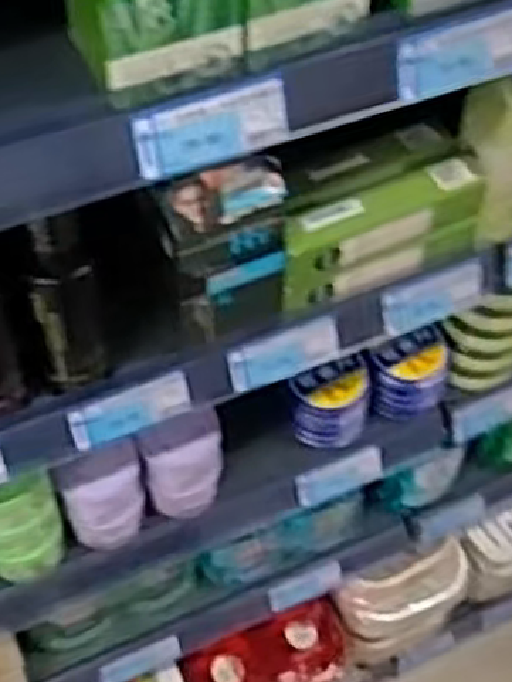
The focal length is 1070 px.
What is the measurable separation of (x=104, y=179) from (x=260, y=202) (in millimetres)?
124

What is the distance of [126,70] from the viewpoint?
0.502 m

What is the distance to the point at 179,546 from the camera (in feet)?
3.693

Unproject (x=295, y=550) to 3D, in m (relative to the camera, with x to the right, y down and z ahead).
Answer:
(0.044, 0.231, 1.227)

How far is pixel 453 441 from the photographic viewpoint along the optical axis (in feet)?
3.528

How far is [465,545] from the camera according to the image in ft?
4.758

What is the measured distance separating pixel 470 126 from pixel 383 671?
97.7 centimetres

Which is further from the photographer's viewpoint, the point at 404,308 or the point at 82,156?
the point at 404,308

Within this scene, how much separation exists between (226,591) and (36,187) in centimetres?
77.1

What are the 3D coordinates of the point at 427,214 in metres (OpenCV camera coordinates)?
(0.119, -0.088, 0.740)

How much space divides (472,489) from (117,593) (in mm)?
439

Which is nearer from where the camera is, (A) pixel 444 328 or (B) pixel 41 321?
(B) pixel 41 321

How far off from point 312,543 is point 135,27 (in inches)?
33.02

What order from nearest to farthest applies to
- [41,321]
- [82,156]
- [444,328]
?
[82,156] < [41,321] < [444,328]

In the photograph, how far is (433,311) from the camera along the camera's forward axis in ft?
2.695

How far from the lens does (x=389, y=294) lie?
2.612 ft

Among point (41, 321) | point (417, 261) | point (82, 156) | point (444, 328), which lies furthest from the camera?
point (444, 328)

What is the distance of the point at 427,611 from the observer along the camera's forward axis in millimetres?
1434

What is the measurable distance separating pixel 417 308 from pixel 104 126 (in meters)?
0.358

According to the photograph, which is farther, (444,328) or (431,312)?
(444,328)

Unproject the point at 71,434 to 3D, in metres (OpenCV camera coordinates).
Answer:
(-0.126, 0.063, 0.746)

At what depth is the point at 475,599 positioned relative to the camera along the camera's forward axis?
1.492 meters

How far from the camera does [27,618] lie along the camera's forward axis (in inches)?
43.29
